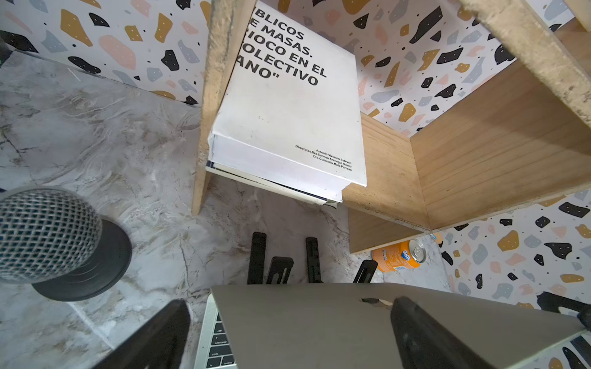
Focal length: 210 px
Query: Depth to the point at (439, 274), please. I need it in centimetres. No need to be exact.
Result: It's roughly 64 centimetres from the lens.
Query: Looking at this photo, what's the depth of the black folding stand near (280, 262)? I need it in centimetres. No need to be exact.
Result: About 27 centimetres from the camera.
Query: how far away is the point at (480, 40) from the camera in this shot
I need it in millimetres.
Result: Approximately 409 millimetres.
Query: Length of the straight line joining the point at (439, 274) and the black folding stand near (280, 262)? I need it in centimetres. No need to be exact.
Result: 62 centimetres or so.
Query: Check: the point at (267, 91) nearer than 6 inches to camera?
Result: No.
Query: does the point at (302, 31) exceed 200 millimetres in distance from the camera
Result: Yes.
